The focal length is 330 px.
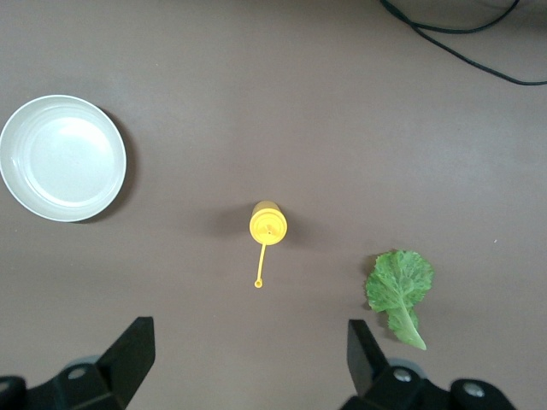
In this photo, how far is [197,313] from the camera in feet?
1.90

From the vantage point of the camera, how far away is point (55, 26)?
20.57 inches

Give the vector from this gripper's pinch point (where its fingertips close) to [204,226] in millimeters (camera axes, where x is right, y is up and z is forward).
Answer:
(-110, 25, 399)

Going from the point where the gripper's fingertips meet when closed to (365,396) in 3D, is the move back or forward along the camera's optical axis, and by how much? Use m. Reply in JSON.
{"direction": "back", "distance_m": 0.074}

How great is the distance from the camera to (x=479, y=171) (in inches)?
22.30

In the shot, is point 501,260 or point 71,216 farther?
point 501,260

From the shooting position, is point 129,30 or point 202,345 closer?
point 129,30

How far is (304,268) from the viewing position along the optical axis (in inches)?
22.68

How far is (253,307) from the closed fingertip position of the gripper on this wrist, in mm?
434

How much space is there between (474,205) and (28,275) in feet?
2.56

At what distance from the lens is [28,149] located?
20.95 inches

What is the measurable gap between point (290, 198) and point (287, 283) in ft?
0.49

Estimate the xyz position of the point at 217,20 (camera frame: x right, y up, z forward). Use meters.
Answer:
(-0.094, 0.300, 0.529)

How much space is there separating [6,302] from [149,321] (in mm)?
599

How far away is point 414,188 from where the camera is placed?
0.57m

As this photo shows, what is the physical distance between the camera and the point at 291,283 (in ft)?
1.90

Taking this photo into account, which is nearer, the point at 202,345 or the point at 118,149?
the point at 118,149

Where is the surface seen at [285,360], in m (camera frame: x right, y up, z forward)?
(0.018, -0.277, 0.593)

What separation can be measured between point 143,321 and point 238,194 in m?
0.42

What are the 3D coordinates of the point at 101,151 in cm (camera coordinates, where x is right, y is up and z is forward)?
(-28.6, 9.0, 53.9)

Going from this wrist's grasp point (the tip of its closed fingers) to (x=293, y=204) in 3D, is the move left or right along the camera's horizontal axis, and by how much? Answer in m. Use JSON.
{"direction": "right", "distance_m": 0.041}

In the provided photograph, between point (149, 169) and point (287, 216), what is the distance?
0.24 meters

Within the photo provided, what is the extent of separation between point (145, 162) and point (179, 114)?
9.8cm

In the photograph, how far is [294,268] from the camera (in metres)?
0.57

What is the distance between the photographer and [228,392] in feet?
1.96
